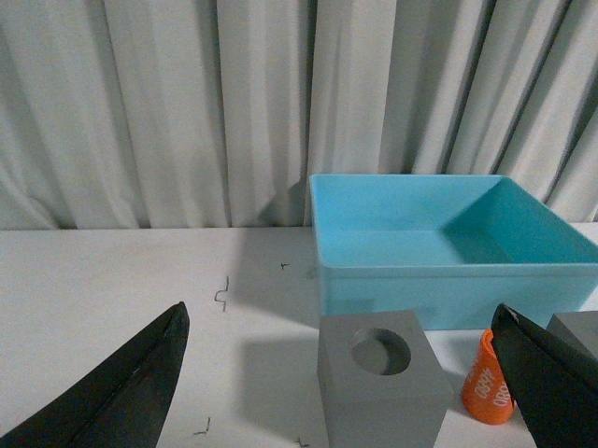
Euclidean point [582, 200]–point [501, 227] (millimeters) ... 179
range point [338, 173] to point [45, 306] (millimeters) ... 438
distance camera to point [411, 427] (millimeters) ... 296
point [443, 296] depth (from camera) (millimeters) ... 400
